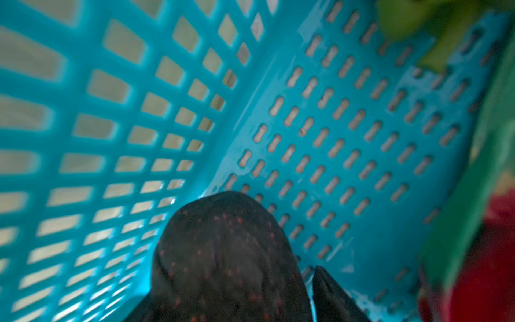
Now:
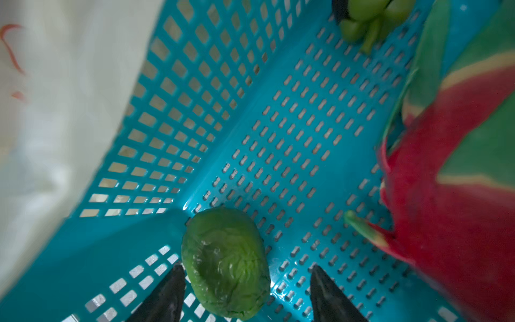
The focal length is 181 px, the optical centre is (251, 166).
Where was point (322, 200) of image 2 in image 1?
hidden
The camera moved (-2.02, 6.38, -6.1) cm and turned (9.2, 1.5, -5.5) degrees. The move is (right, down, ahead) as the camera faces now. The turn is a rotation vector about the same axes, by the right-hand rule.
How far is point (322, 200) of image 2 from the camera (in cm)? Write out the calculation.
In image 1: hidden, so can't triangulate
Depth ≈ 15.2 cm
